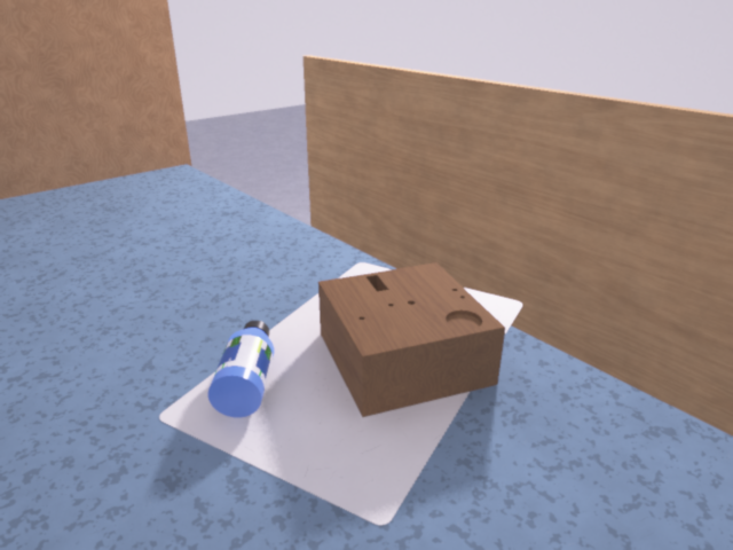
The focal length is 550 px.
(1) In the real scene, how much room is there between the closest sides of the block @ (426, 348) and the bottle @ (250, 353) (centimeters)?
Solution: 6.2 cm.
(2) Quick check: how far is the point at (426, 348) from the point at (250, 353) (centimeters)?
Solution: 17.3 cm.
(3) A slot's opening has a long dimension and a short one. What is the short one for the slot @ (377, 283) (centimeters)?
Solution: 1.4 cm.
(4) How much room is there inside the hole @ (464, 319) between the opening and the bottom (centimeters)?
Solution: 0.5 cm.
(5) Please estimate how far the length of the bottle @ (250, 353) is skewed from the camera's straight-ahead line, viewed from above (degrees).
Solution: 0 degrees.
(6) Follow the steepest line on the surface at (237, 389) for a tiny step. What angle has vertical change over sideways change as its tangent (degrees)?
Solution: 90 degrees.
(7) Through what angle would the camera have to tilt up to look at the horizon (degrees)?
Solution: 27 degrees.
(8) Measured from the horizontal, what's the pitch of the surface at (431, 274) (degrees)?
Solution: 0 degrees.
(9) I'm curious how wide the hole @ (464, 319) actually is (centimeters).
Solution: 3.7 cm.
